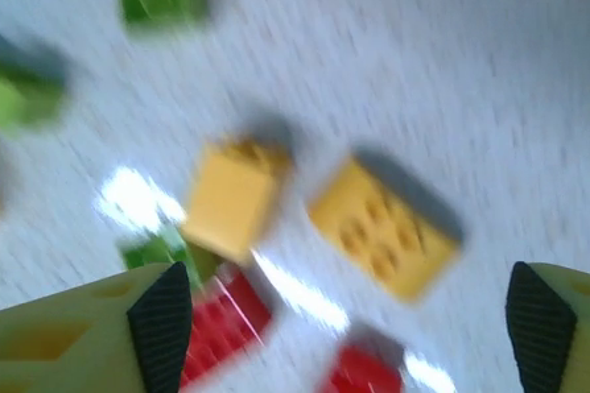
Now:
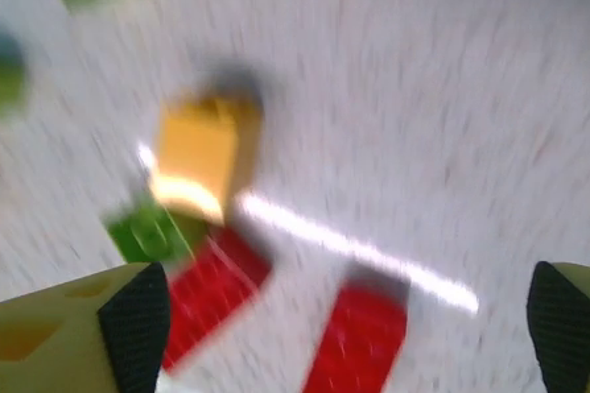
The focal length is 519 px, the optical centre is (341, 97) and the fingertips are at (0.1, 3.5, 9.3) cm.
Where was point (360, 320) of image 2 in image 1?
[355, 382]
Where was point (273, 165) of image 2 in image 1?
[294, 215]
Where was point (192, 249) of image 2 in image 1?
[202, 285]
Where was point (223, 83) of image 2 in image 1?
[260, 130]
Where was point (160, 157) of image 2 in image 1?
[192, 191]
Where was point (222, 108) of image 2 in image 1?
[261, 153]
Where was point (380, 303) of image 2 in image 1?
[377, 367]
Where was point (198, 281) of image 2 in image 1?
[201, 320]
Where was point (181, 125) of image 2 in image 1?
[220, 163]
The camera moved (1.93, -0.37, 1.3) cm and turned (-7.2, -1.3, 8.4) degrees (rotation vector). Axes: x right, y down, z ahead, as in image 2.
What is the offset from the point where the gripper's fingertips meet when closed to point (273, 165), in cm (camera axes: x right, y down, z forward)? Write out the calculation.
Same point in image 1: (294, 215)
Lens distortion: small
With the camera's turn undone = (294, 215) rotated by (7.2, 1.3, -8.4) degrees = (319, 153)
Parallax in x = 319 - 273 = 46 px
Pixels from centre = 319 - 341 = -22 px
Depth = (focal length * move right - pixels from centre * move ahead) / parallax = (519 * 1.93 - (-22) * 1.3) / 46 = (1001.67 - (-28.6)) / 46 = 1030.27 / 46 = 22.4 cm
Right of the camera = (x - centre x) * depth / focal length = (273 - 341) * 22.4 / 519 = -2.9 cm
Down from the camera = (y - centre y) * depth / focal length = (165 - 97) * 22.4 / 519 = 2.9 cm
From the fingertips = (right, down, depth) - fingertips = (-2.9, 2.9, 22.4) - (0.1, 3.5, 9.3) = (-3.0, -0.6, 13.1) cm
Is that point where the fingertips would close? no
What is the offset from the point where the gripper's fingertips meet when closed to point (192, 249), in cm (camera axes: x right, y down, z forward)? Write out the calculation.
Same point in image 1: (202, 285)
Lens distortion: small
With the camera's turn undone = (202, 285) rotated by (7.2, 1.3, -8.4) degrees = (243, 230)
Parallax in x = 243 - 192 = 51 px
Pixels from centre = 243 - 341 = -98 px
Depth = (focal length * move right - pixels from centre * move ahead) / parallax = (519 * 1.93 - (-98) * 1.3) / 51 = (1001.67 - (-127.4)) / 51 = 1129.07 / 51 = 22.1 cm
Right of the camera = (x - centre x) * depth / focal length = (192 - 341) * 22.1 / 519 = -6.3 cm
Down from the camera = (y - centre y) * depth / focal length = (249 - 97) * 22.1 / 519 = 6.5 cm
From the fingertips = (right, down, depth) - fingertips = (-6.3, 6.5, 22.1) - (0.1, 3.5, 9.3) = (-6.4, 3.0, 12.8) cm
Is that point where the fingertips would close? no
